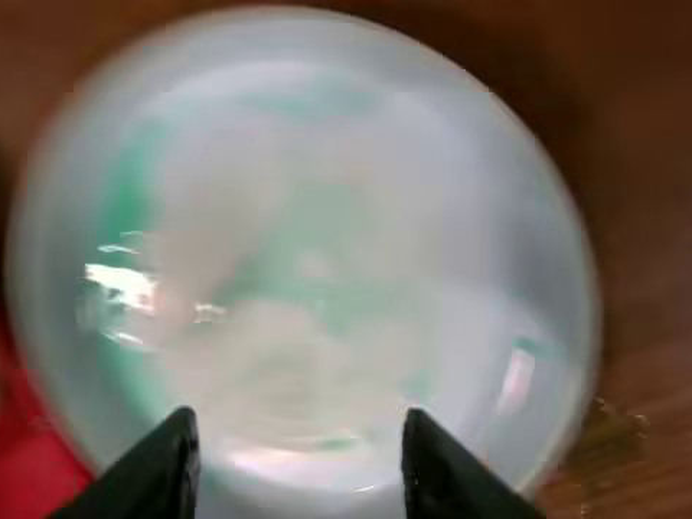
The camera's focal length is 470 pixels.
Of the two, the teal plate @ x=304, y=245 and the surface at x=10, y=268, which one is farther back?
The surface at x=10, y=268.

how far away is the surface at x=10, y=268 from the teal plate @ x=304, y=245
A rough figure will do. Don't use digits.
Thirteen centimetres.

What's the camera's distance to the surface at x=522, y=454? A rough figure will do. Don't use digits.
Sixteen centimetres.

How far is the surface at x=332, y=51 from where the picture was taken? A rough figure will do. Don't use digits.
Fourteen centimetres.

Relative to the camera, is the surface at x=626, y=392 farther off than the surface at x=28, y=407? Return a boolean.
False

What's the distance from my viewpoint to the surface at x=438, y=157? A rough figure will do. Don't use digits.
Fourteen centimetres.

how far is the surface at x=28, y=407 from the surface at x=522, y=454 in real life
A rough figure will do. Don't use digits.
Twenty centimetres.

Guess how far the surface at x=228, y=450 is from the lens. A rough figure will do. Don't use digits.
Eighteen centimetres.

